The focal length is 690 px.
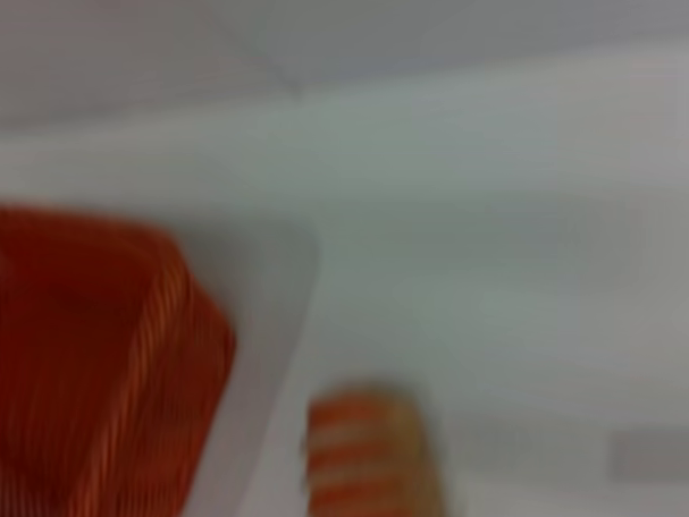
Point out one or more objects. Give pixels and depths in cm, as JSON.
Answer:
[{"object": "orange basket", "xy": [77, 369], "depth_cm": 45.4}]

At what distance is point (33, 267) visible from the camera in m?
0.46

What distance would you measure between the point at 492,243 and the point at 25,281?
339 mm

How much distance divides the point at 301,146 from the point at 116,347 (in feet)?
0.57

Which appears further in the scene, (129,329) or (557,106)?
(129,329)

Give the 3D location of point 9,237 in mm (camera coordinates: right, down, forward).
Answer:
(-203, -13, 422)

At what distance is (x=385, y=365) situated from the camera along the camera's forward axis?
0.35 m

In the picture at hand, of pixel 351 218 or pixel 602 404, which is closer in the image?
pixel 602 404

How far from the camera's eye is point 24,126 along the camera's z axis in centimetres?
59.3

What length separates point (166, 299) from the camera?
322mm

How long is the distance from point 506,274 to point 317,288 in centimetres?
11.0

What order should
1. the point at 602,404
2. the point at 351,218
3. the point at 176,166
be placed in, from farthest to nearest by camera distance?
the point at 176,166 → the point at 351,218 → the point at 602,404

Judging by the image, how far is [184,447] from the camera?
0.36 m

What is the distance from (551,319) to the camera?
0.31 m

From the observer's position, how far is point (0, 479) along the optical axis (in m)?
0.45

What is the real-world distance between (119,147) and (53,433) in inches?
9.03

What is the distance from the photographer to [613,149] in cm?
32.3

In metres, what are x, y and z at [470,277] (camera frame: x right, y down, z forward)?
(0.062, 0.009, 0.339)
